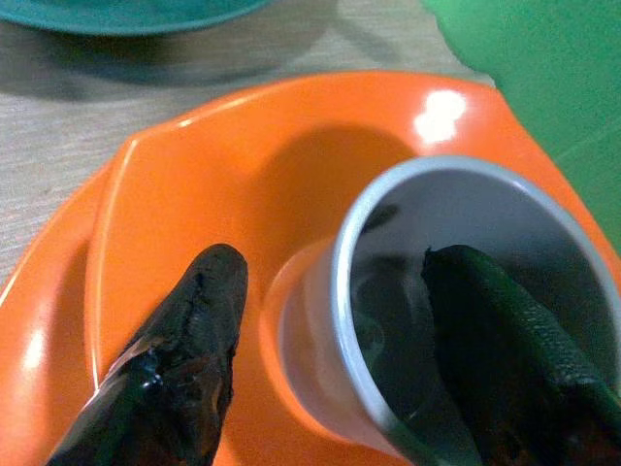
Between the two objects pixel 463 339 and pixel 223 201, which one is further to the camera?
pixel 223 201

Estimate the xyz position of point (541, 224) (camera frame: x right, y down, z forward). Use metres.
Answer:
(0.063, -0.001, 0.106)

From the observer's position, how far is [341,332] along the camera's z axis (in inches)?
3.12

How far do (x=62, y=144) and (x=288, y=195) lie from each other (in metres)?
0.098

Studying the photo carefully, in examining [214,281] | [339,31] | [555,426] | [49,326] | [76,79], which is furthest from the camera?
[339,31]

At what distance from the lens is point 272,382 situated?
13.9cm

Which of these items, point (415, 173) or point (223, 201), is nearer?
point (415, 173)

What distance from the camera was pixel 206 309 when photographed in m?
0.072

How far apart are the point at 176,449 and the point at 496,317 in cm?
5.9

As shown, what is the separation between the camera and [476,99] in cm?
15.7

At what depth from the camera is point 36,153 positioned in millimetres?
157

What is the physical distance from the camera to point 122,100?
0.176m

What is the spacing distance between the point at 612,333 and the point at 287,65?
0.181 metres

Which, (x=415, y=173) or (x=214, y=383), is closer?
(x=214, y=383)

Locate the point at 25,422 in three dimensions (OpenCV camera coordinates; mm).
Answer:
(-86, 59, 119)

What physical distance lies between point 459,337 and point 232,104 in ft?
0.307

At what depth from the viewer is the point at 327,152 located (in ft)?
0.488

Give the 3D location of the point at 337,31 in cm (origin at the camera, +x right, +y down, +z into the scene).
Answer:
(1.6, -11.5, 22.9)

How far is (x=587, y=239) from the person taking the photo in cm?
10.3

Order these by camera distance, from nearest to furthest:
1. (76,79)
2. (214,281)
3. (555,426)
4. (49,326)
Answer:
(555,426) → (214,281) → (49,326) → (76,79)

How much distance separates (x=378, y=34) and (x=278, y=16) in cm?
6.2

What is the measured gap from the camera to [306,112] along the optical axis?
0.139 metres

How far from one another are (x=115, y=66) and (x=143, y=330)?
161mm
